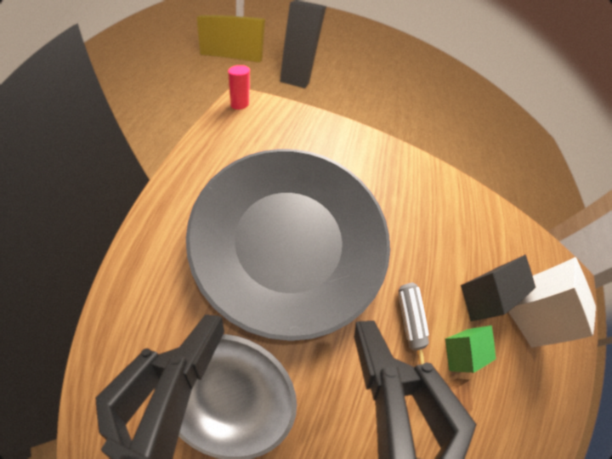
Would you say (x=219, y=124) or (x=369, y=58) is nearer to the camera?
(x=219, y=124)

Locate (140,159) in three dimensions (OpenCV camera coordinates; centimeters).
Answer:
(-84.9, -36.0, 97.1)

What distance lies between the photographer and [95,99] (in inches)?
12.16

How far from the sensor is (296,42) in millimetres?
1083

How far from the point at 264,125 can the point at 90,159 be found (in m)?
0.470

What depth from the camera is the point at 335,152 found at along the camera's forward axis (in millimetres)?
239

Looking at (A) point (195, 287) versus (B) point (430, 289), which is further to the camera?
(B) point (430, 289)

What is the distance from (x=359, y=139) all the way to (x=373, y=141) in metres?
0.019

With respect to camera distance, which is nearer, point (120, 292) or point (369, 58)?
point (120, 292)

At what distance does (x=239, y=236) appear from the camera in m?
0.180

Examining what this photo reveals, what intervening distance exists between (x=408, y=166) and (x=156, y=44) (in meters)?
2.790

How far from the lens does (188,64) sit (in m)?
1.390

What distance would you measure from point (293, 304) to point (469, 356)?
152mm

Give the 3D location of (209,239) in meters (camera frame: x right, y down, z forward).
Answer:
(-0.071, 0.007, 0.164)

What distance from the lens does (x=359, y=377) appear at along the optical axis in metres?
0.152

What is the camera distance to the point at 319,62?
159.8cm

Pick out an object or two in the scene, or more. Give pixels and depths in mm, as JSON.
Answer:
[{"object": "block", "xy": [470, 349], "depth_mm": 141}, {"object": "cylinder", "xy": [239, 87], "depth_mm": 217}, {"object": "box", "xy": [498, 289], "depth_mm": 151}, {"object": "plate", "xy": [287, 244], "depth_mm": 184}, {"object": "bowl", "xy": [240, 403], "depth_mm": 129}, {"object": "screwdriver", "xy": [414, 318], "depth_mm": 162}]

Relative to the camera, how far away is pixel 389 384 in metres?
0.065
